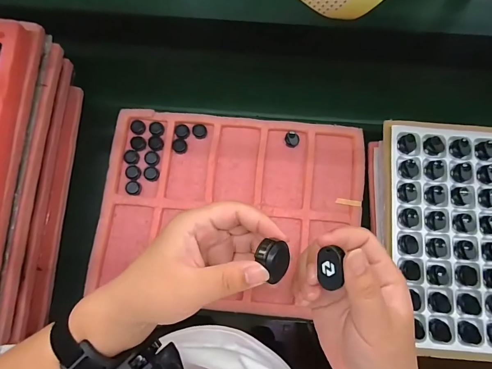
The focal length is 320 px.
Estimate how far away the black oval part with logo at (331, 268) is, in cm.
21.5
